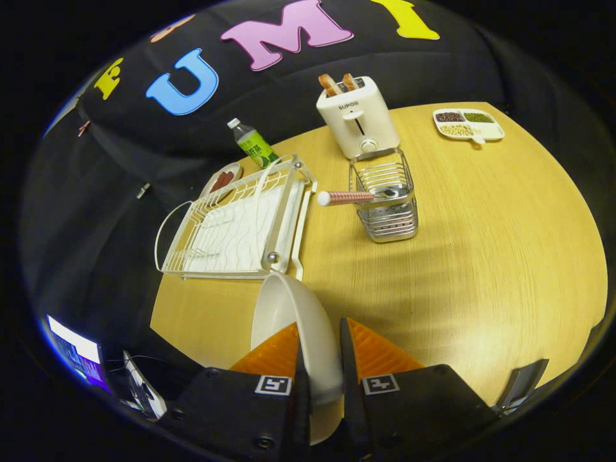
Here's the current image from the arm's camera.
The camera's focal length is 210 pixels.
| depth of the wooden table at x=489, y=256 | 18.6 centimetres. |
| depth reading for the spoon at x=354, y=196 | 19.9 centimetres. |
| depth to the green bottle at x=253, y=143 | 46.0 centimetres. |
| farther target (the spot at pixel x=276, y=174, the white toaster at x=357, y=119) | The spot at pixel x=276, y=174. |
